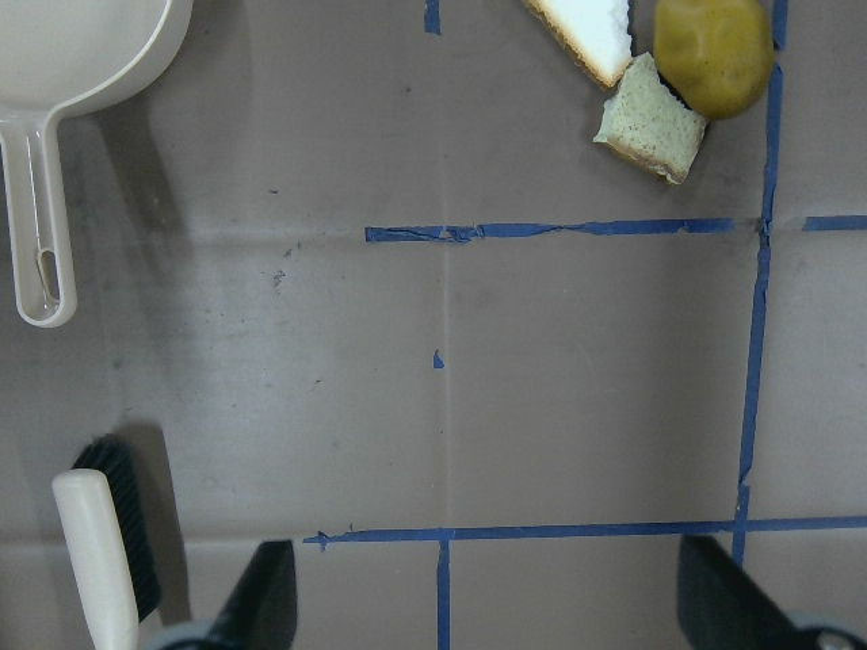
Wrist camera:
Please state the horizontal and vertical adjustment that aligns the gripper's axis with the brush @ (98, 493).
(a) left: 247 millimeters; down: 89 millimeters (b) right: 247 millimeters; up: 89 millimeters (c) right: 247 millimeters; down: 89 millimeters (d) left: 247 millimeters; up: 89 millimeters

a

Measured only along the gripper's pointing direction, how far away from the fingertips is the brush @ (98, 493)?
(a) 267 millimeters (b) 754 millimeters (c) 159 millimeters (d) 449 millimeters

a

